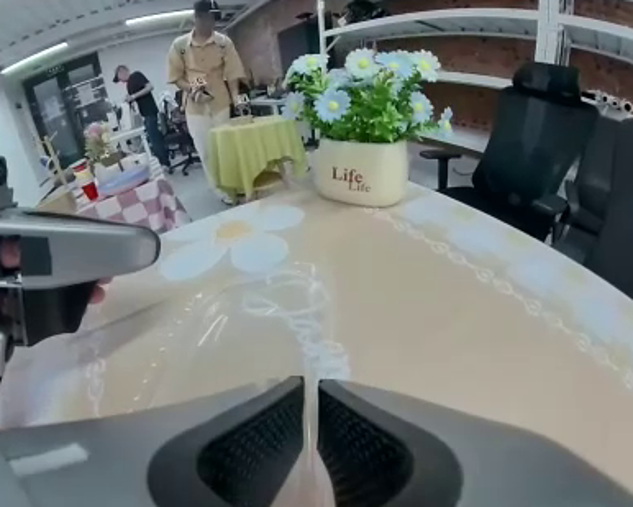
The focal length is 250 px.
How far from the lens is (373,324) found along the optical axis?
0.553ft

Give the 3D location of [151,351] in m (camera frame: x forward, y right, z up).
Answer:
(0.154, -0.121, -0.072)

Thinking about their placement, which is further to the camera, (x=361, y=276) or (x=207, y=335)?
(x=361, y=276)

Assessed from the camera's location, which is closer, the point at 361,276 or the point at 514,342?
the point at 514,342

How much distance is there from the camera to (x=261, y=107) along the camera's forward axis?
3.569m

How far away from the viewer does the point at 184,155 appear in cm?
351.8

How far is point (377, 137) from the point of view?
0.844ft

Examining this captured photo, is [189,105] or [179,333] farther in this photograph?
[189,105]

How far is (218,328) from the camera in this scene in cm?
17.1

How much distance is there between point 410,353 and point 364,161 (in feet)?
0.689

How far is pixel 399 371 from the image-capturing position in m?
0.139

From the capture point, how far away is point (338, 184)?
0.979 feet

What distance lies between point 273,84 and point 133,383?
4646mm

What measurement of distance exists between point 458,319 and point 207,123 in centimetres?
221.3

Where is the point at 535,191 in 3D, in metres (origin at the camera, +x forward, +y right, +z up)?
(0.877, 0.972, 0.280)

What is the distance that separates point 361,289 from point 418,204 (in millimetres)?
171

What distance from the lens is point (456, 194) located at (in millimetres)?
1138
